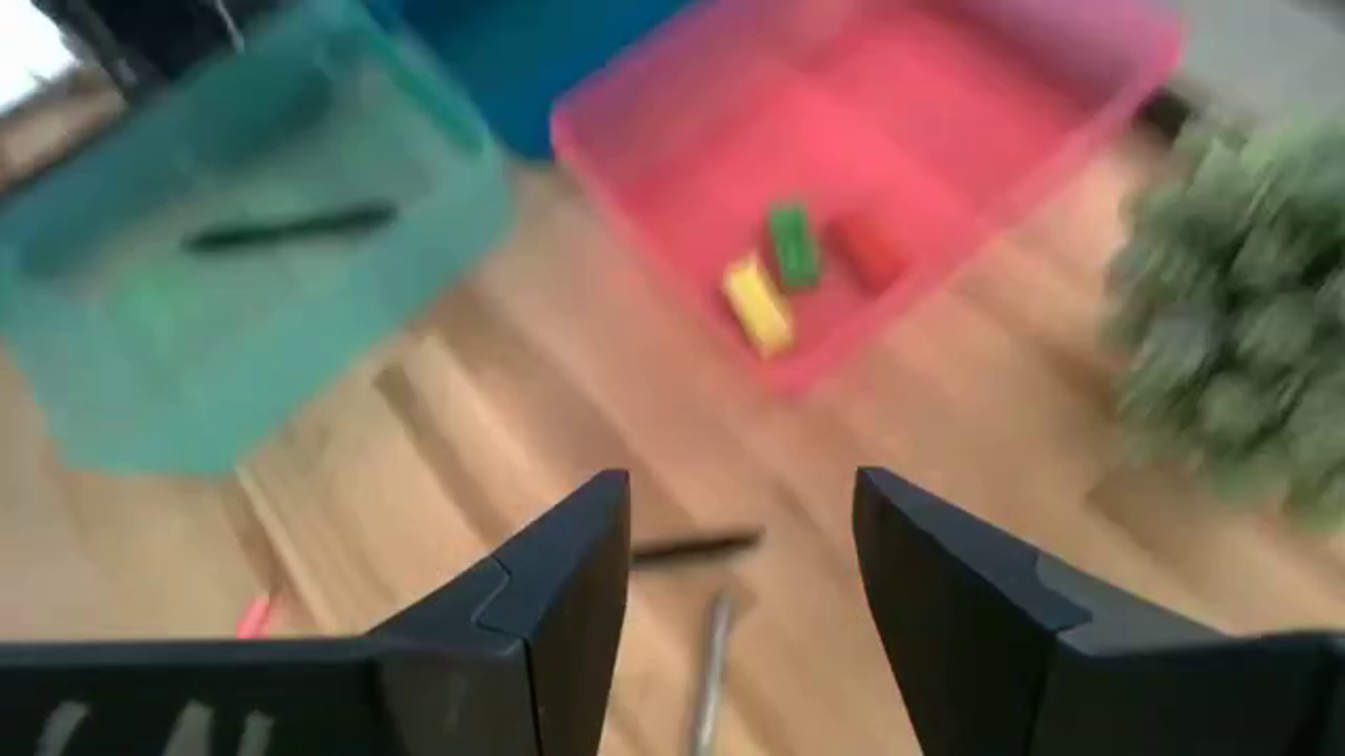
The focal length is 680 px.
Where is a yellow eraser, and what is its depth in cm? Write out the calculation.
Location: (749, 290)
Opposite edges: (734, 263), (782, 349)
Span in pixels = √((782 - 734)² + (349 - 263)²) = 98 px
Physical span ≈ 5.5 cm
Distance = focal length · physical span / span in pixels = 680 · 5.5 / 98 = 38.2 cm
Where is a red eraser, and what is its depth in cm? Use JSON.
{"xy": [862, 244], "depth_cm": 36.3}
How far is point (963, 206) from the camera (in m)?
0.370
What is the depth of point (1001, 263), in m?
0.358
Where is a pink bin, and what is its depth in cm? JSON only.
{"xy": [904, 112], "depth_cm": 39.8}
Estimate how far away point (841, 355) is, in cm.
35.1
